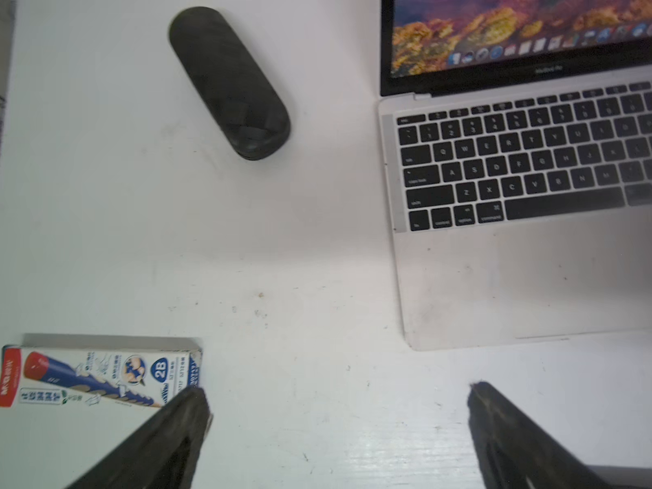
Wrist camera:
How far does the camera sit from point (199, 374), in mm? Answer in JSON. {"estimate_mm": 254}
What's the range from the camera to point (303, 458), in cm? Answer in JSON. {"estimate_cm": 23.1}
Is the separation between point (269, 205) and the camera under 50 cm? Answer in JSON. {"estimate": true}
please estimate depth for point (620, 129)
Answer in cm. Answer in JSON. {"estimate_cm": 22.0}
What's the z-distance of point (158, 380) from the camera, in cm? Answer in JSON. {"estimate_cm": 24.2}
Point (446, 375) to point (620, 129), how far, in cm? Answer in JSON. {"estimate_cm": 24.4}
